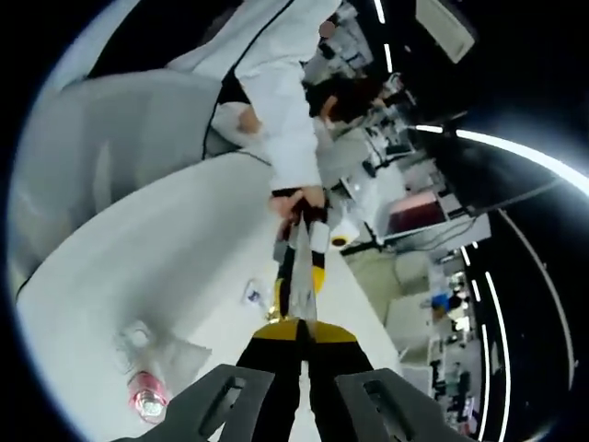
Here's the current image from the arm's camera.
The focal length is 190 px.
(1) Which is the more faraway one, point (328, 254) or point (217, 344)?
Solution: point (328, 254)
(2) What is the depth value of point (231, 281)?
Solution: 33.5cm
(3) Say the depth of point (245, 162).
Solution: 45.4cm
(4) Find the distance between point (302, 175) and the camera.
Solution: 27.3cm
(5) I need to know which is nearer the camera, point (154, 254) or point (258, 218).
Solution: point (154, 254)
